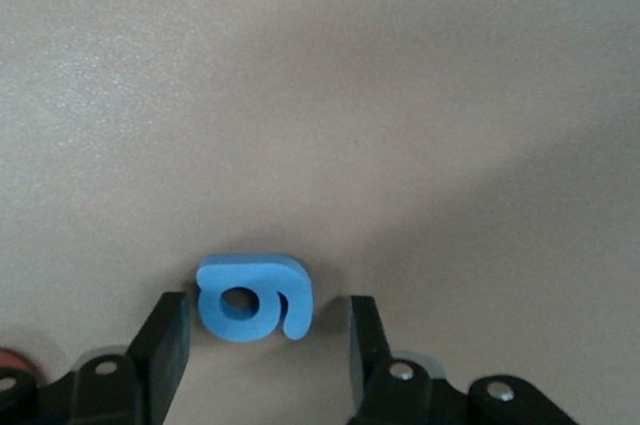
To grasp the blue curled letter at (273,275), the gripper must open about 3.2 cm.
